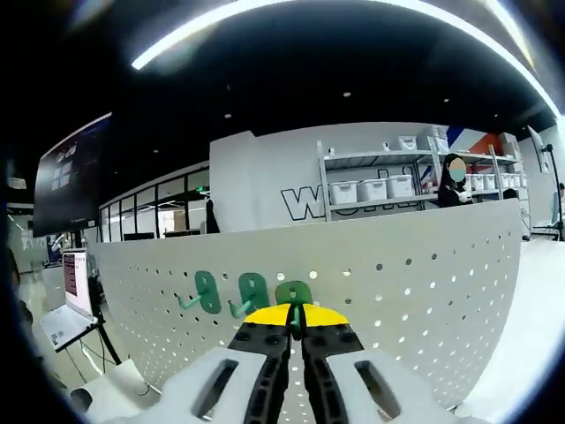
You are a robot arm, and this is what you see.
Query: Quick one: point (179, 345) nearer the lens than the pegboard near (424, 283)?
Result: No.
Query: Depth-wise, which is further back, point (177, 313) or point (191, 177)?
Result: point (191, 177)
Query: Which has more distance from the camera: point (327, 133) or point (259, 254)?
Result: point (327, 133)
